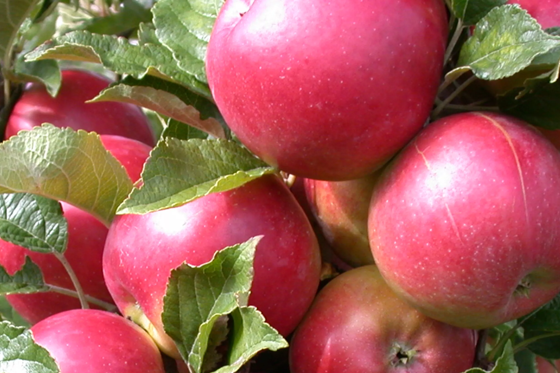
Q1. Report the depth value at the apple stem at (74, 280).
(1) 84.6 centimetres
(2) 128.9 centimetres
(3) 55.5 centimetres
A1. (3) 55.5 centimetres

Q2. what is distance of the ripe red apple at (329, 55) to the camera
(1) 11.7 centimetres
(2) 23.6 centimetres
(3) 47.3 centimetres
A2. (3) 47.3 centimetres

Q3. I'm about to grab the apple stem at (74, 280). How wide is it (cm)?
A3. 0.3 centimetres

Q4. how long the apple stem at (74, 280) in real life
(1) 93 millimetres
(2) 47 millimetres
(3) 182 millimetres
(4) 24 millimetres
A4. (4) 24 millimetres

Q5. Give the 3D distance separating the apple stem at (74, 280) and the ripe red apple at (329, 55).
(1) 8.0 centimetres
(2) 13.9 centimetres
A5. (2) 13.9 centimetres

